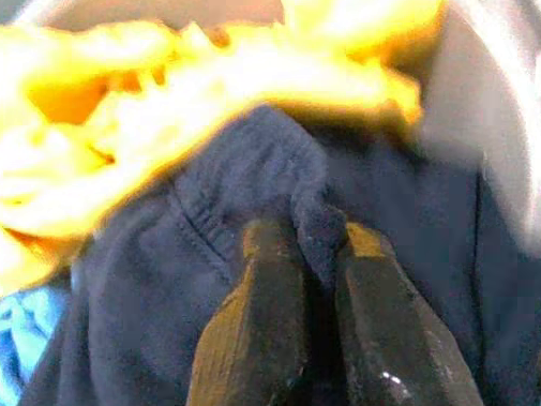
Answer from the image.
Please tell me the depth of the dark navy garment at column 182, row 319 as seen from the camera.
116mm

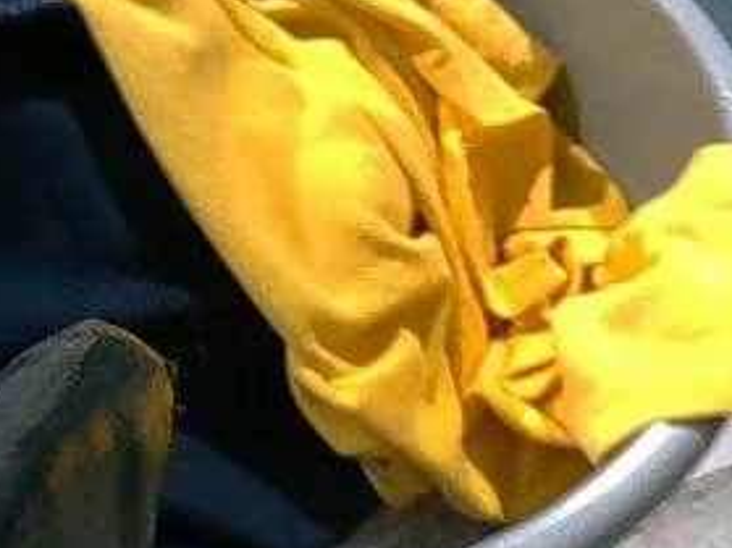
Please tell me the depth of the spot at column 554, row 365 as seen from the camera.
355mm

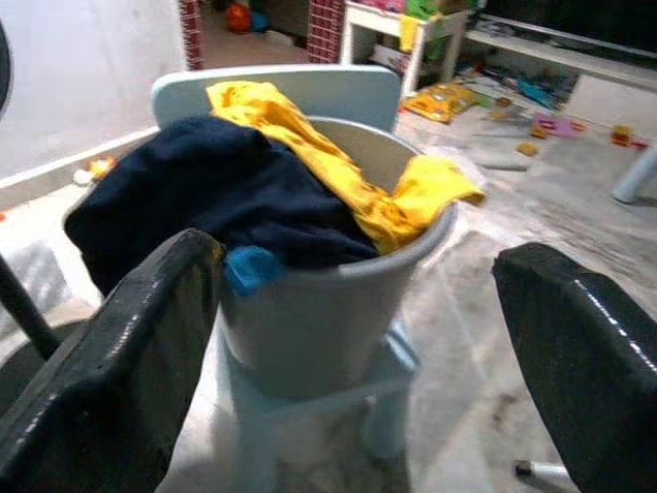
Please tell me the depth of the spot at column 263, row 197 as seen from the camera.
360mm

